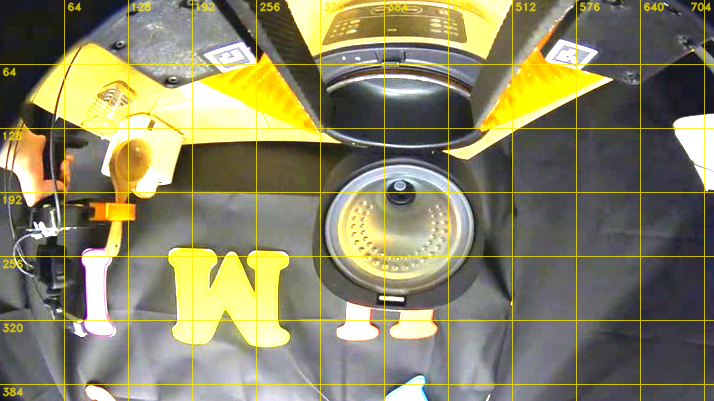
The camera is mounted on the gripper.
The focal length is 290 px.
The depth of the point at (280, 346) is 65 cm.
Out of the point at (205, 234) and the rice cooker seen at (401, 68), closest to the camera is the rice cooker seen at (401, 68).
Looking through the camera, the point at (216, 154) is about 72 cm away.
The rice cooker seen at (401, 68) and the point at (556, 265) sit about 80 cm from each other.
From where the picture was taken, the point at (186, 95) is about 45 cm away.
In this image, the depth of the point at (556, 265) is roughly 67 cm.
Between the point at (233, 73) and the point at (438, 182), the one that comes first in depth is the point at (233, 73).
